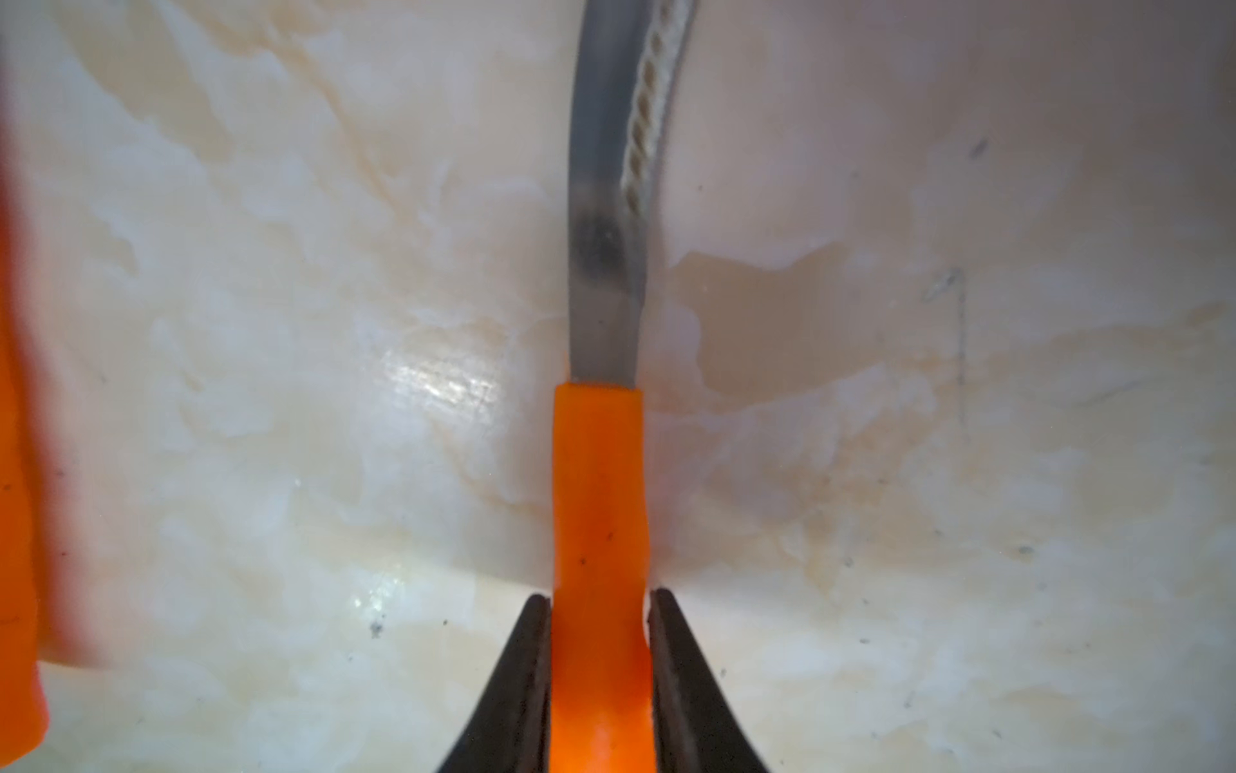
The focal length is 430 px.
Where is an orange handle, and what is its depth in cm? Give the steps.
Position in the image: (599, 645)
Edge pixels: (555, 578), (646, 578)
Size in the image = 646 − 555 = 91 px
True size ≈ 1.8 cm
Distance from the camera = focal length × true size / size in the image = 430 × 1.8 / 91 = 8.5 cm
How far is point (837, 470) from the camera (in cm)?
9.1
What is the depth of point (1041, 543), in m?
0.096
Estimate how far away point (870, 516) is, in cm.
9.5
